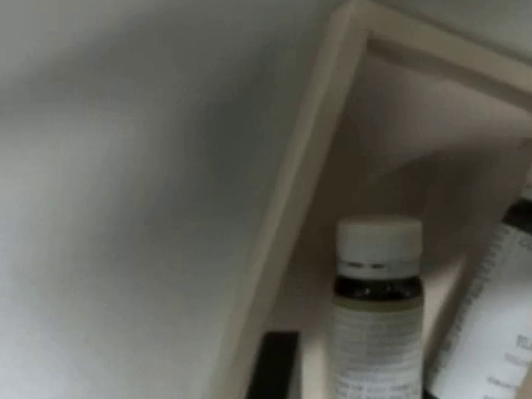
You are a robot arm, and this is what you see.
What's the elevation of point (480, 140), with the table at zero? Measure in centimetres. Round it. It's 0 cm up.
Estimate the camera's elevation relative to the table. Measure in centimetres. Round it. The camera is at 21 cm.
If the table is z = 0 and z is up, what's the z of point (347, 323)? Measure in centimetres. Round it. Its height is 2 cm.
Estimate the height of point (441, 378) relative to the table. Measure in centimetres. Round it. It's 2 cm up.
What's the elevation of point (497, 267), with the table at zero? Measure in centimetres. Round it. It's 2 cm up.
